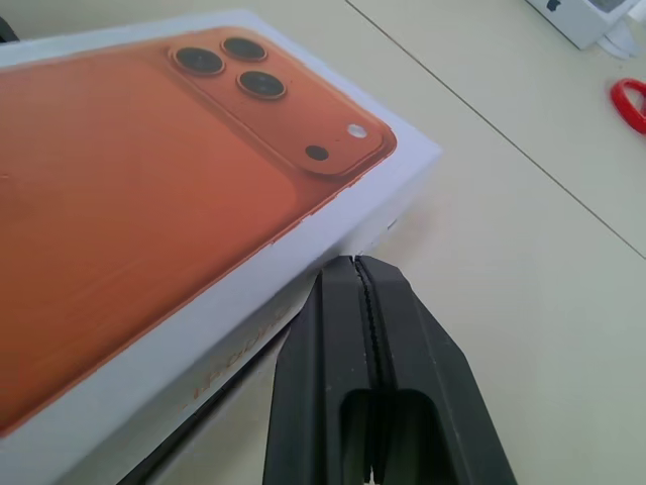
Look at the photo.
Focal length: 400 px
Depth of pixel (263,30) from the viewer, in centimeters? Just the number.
14.7
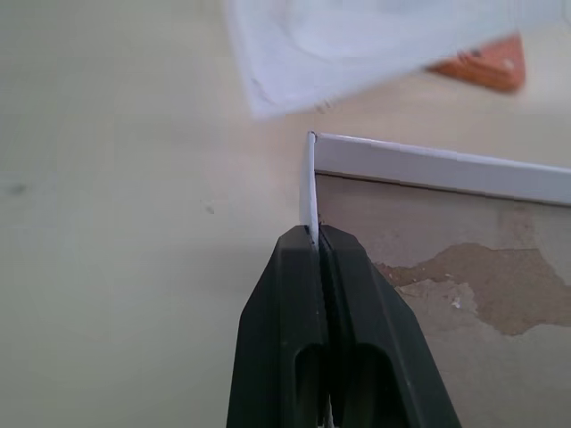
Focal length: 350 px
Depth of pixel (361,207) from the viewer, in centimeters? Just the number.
11.7
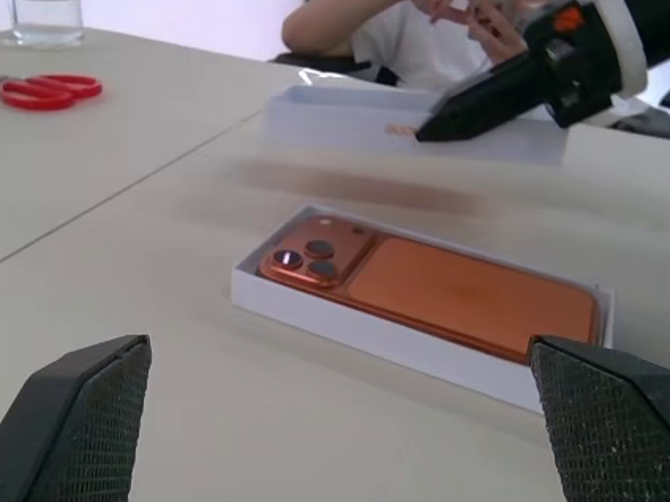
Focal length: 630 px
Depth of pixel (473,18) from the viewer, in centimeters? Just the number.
83.5
